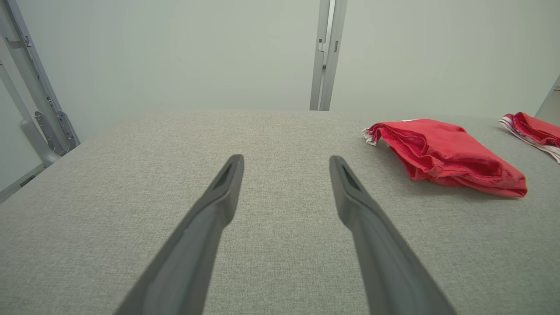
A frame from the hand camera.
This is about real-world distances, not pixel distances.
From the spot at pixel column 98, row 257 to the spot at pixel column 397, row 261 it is ten inches.
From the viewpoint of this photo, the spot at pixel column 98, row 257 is eight inches away.
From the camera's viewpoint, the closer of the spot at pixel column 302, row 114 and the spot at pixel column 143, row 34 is the spot at pixel column 302, row 114.
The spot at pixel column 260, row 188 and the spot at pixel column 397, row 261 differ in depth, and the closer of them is the spot at pixel column 397, row 261.
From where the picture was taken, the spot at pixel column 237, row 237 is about nine inches away.
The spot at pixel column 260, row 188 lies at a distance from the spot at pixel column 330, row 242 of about four inches.
